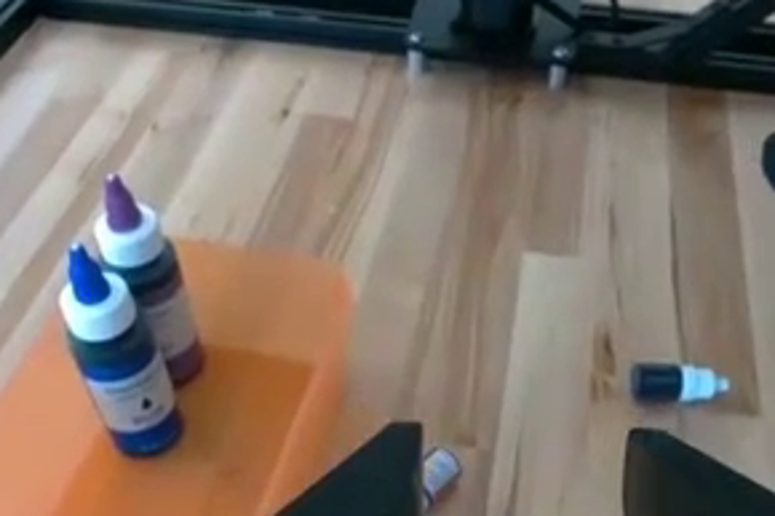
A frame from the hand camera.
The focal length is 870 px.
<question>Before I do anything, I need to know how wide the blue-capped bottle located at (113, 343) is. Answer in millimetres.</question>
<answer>approx. 31 millimetres</answer>
